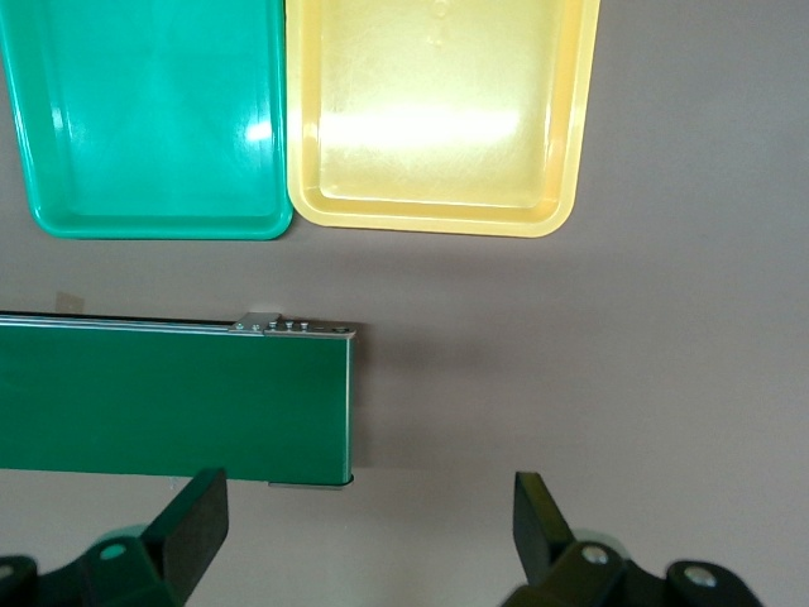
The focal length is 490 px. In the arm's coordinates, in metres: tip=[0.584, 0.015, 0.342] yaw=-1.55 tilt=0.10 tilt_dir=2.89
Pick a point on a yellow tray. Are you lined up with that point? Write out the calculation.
Yellow tray: at (436, 110)
Going straight down, the gripper lands at: (402, 294)
Error right in the image ≈ 0.034 m
Error up in the image ≈ 0.176 m
Image right, in the arm's axes = (cos(yaw), sin(yaw)) = (cos(-1.55), sin(-1.55)) = (0.021, -1.000)
Image up, in the arm's axes = (-sin(yaw), cos(yaw)) = (1.000, 0.021)
Move = error right × image right + error up × image up = 0.034 × (0.021, -1.000) + 0.176 × (1.000, 0.021) = (0.177, -0.030) m
Target = tip + move = (0.584, 0.015) + (0.177, -0.030) = (0.761, -0.015) m
Length of the move = √(0.177² + (-0.030)²) = 0.180 m
Lined up (within 0.02 m)? 0.180 ≥ 0.02, so no
